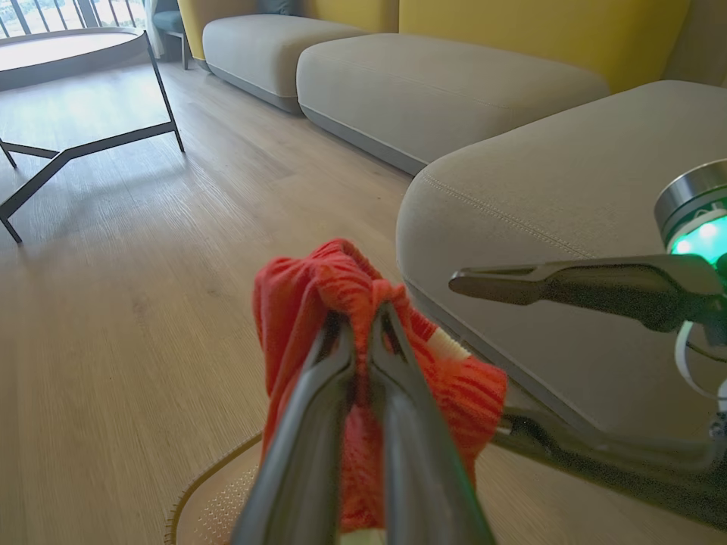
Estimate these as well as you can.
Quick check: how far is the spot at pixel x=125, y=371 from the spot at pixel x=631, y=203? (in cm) 95.0cm
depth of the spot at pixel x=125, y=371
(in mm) 770mm
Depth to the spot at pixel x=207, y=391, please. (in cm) 72.9cm
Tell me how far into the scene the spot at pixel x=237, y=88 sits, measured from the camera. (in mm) 2217mm
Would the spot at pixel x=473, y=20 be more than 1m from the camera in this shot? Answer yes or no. yes
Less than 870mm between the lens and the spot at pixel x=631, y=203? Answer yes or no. yes
